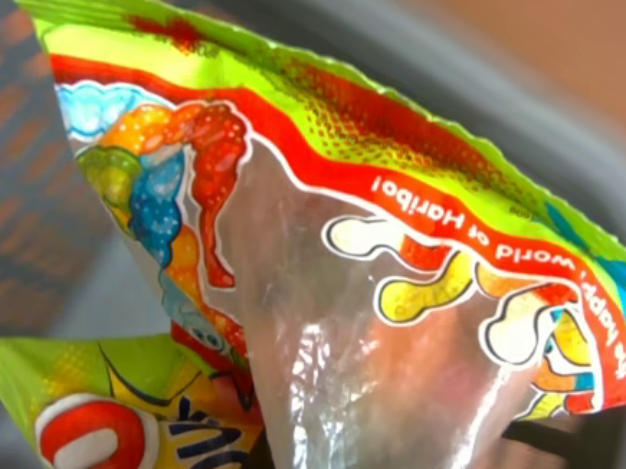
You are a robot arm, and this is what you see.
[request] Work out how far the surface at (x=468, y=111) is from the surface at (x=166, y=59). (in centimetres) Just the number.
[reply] 19.2
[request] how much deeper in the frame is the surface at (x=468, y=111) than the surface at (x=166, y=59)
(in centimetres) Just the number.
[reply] 15.3
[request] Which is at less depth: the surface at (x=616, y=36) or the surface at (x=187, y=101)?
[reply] surface at (x=187, y=101)
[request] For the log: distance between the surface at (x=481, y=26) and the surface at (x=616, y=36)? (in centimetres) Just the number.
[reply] 13.1
